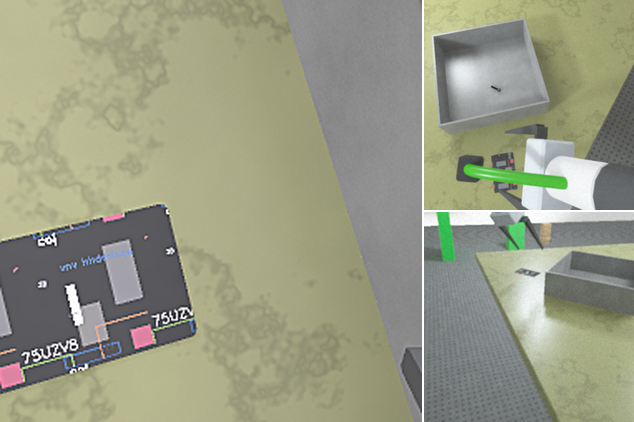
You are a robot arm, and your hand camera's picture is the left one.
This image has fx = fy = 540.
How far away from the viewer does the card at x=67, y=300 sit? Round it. 20 centimetres or so.
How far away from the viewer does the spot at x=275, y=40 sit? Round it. 23 centimetres or so.
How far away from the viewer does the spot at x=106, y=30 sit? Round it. 21 centimetres or so.
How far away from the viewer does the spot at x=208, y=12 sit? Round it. 23 centimetres or so.
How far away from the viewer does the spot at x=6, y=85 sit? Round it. 20 centimetres or so.
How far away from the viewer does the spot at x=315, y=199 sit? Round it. 23 centimetres or so.
